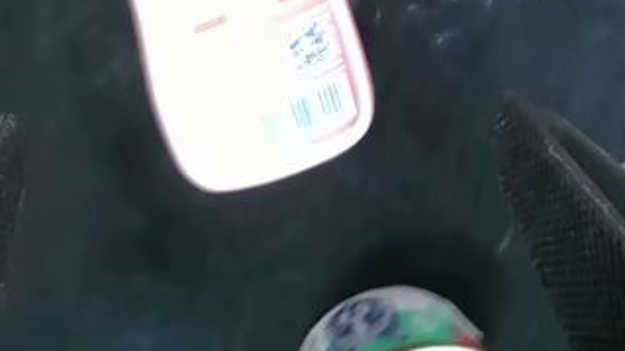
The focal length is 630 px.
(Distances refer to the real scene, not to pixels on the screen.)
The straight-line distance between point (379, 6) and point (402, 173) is 0.054m.
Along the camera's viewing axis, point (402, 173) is 0.208m out.
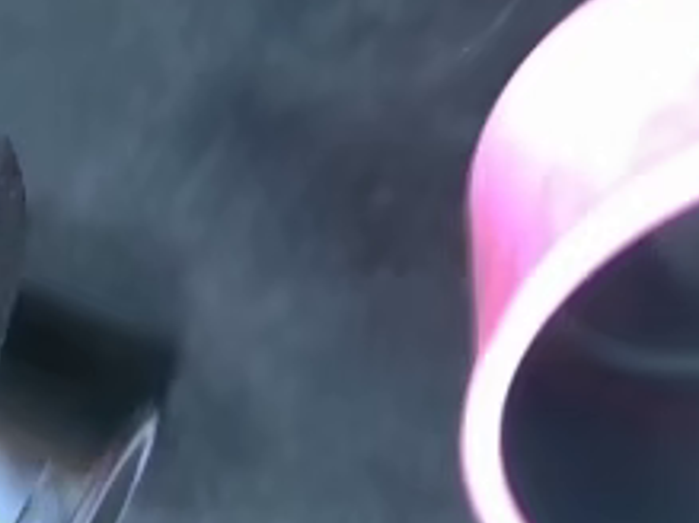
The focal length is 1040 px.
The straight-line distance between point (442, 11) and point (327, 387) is 0.077m.
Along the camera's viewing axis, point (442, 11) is 0.146m out.
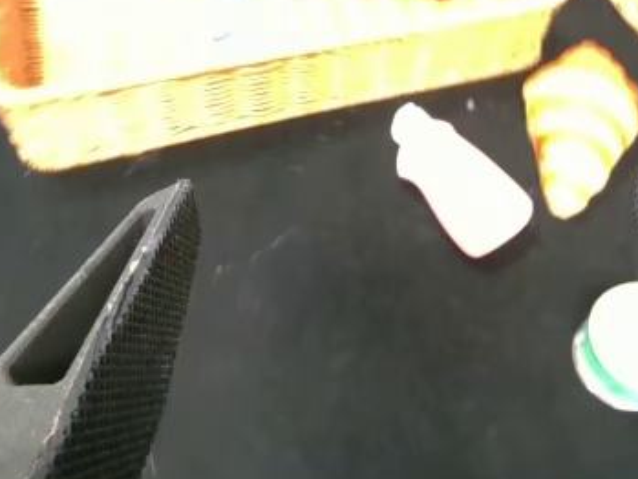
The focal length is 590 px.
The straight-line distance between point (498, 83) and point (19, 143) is 0.342m.
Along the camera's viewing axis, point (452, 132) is 0.392m out.
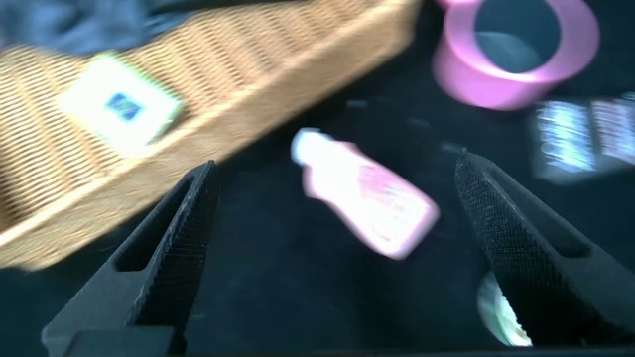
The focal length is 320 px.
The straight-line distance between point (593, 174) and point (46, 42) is 0.500m.
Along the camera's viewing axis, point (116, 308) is 0.066m out.
